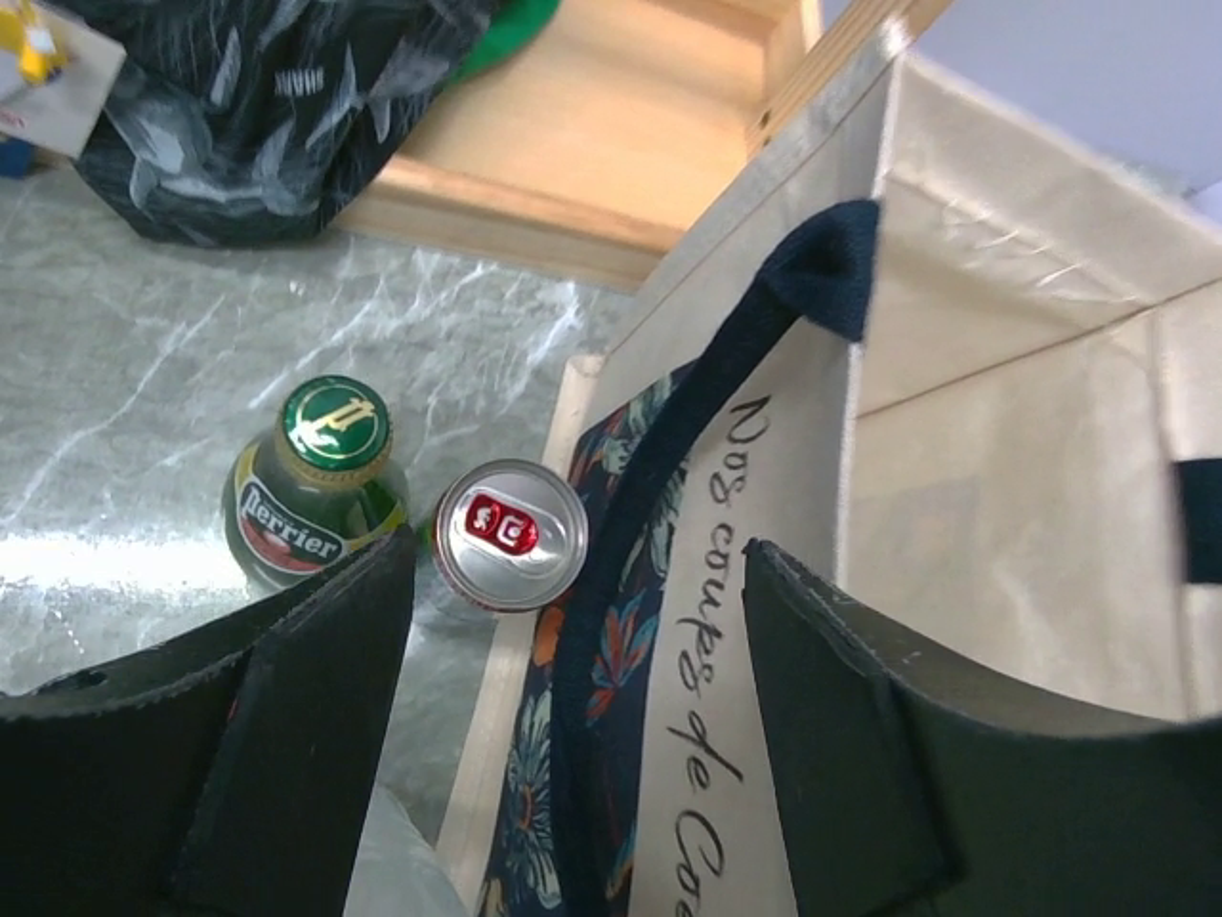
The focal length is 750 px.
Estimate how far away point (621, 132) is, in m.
0.466
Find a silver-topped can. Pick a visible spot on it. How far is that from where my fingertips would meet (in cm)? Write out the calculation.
Where the fingertips would meet: pixel (578, 552), depth ~ 14.9 cm
Silver-topped can: pixel (506, 537), depth ~ 24.7 cm
Ahead = object depth - fingertip depth = 24.7 - 14.9 = 9.8 cm
Right of the fingertips ~ -2.8 cm
Down from the fingertips ~ 0.7 cm
Distance = sqrt(ahead**2 + right**2 + down**2) = sqrt(9.8**2 + (-2.8)**2 + 0.7**2) = 10.2 cm
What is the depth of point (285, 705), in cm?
9.2
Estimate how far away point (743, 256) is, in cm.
24.3
